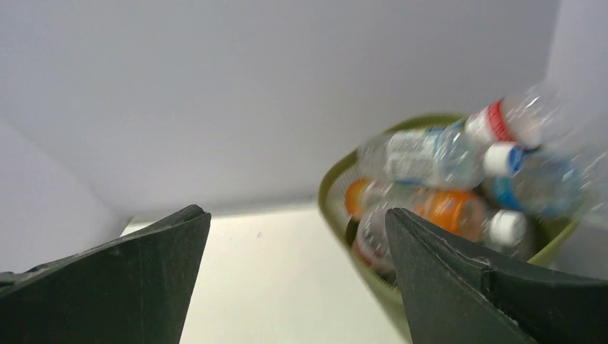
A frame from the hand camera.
Depth-wise, along the approach, the bottle near <429, 157> lies in front of the fingers by 14.3 centimeters.
I need to move sideways to line up with the bottle near <429, 157>, and the move is 14.0 centimeters to the right.
